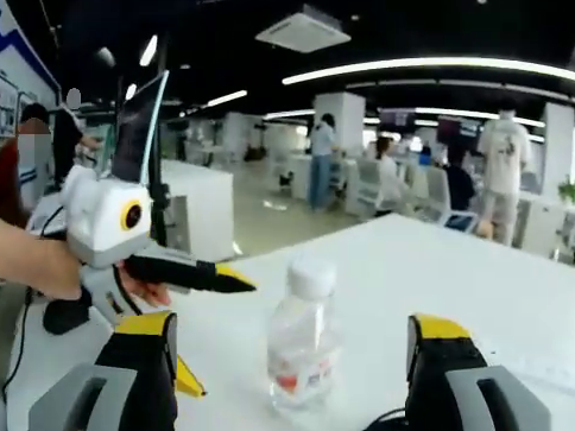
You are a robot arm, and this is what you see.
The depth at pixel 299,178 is 438.2 centimetres.
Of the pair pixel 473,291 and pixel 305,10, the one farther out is pixel 305,10.
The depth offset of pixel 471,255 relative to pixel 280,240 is -212.6 centimetres.
